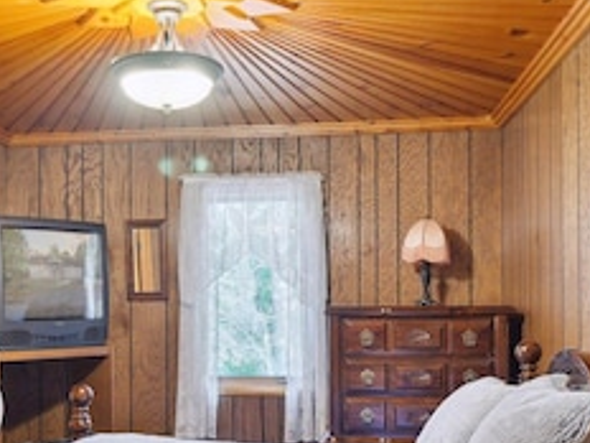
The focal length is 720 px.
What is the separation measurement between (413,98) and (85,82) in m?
1.70

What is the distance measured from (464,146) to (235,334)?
1755 millimetres

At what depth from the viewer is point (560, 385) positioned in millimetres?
2352

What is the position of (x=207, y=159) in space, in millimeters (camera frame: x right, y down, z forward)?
(-568, -364, 4590)

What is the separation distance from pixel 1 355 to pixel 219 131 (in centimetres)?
187

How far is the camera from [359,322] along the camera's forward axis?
374 centimetres

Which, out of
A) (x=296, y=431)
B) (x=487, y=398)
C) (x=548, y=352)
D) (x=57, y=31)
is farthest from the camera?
(x=296, y=431)

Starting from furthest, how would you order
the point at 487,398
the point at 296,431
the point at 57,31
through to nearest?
the point at 296,431, the point at 57,31, the point at 487,398

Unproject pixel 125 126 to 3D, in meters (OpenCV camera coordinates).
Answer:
(-1.04, -0.55, 4.41)

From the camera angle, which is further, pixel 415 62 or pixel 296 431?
pixel 296 431

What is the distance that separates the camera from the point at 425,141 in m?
4.51

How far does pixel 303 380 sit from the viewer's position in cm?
427

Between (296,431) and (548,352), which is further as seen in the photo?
(296,431)

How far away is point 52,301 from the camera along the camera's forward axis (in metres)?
3.98

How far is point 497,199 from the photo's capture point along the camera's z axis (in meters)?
4.42

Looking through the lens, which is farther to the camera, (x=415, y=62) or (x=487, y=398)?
(x=415, y=62)

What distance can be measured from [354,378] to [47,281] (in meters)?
1.80

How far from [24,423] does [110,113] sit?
196 cm

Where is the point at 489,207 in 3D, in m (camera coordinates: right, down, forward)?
(1.11, -0.05, 4.42)

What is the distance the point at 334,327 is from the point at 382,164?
1211 millimetres

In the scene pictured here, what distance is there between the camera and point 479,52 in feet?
11.2

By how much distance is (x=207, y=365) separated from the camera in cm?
436

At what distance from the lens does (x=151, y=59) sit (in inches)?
103
